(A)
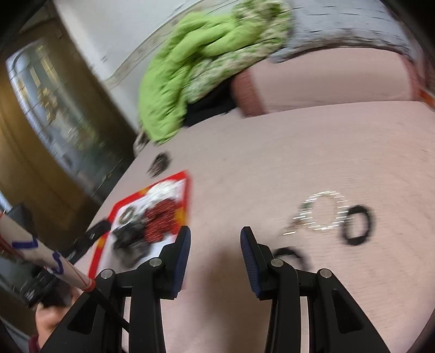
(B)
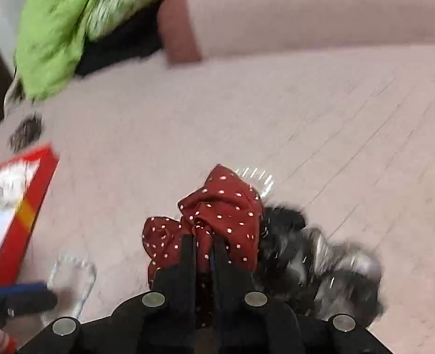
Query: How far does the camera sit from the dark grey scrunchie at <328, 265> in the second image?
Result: 14.3 cm
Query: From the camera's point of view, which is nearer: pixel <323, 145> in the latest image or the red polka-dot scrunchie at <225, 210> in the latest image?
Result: The red polka-dot scrunchie at <225, 210> in the latest image
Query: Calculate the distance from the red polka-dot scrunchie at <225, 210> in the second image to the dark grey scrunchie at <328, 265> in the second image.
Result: 6.6 cm
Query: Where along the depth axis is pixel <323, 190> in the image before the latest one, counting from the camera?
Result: 21.7 cm
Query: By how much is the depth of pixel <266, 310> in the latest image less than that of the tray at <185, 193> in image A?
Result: 26.1 cm
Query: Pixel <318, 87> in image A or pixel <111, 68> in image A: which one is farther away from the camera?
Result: Pixel <111, 68> in image A
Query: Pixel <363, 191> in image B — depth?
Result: 22.4 cm
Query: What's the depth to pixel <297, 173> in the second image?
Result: 26.0 cm
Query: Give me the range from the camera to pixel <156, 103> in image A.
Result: 60.7 cm
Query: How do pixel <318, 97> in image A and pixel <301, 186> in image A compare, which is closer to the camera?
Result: Pixel <301, 186> in image A
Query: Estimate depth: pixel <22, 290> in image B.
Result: 15.2 cm
